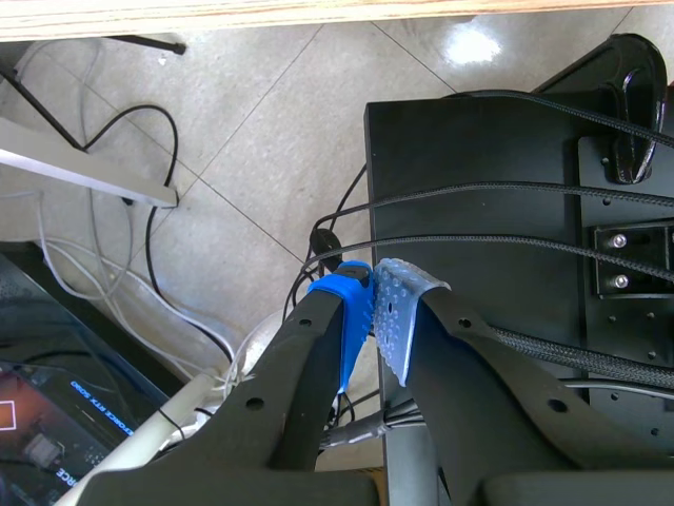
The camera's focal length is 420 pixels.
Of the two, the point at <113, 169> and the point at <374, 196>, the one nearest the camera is the point at <374, 196>.
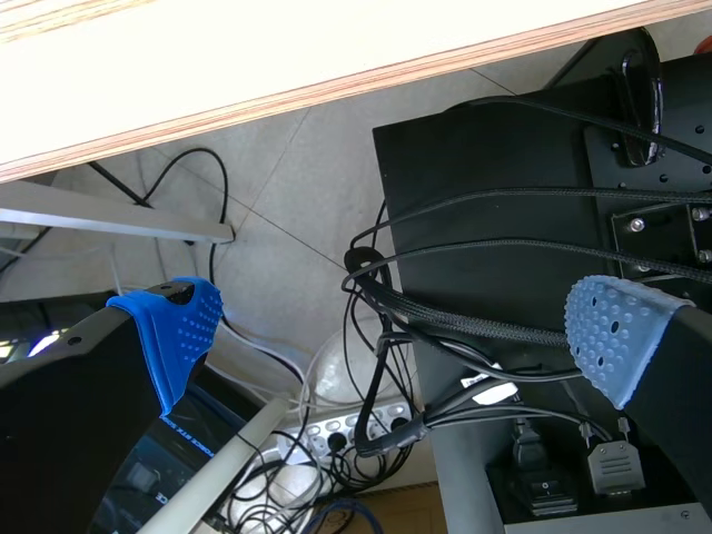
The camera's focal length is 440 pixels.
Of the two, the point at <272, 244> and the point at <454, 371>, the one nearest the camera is the point at <454, 371>.
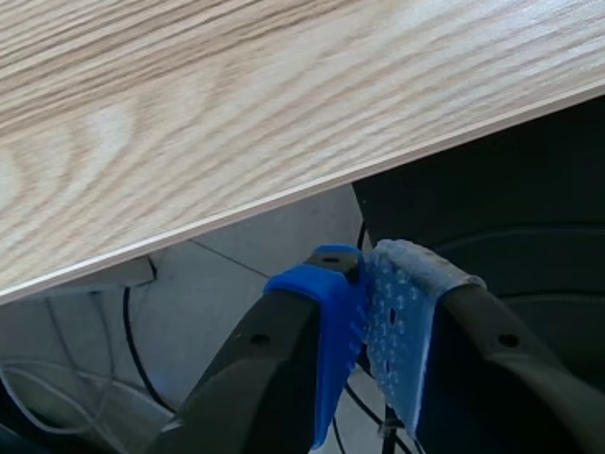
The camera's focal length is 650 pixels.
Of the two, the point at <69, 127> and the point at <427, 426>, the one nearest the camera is the point at <427, 426>.
